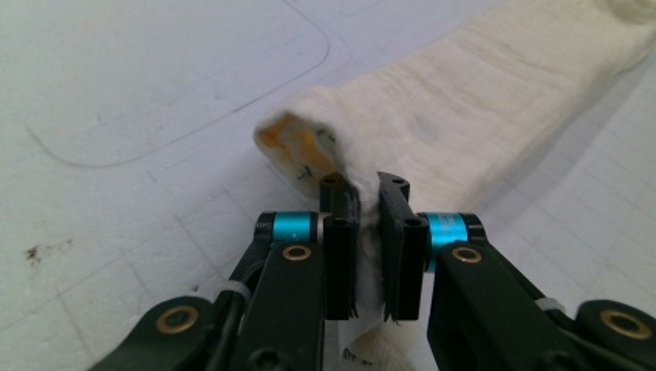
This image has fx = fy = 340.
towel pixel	464,99
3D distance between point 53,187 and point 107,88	5.3 cm.
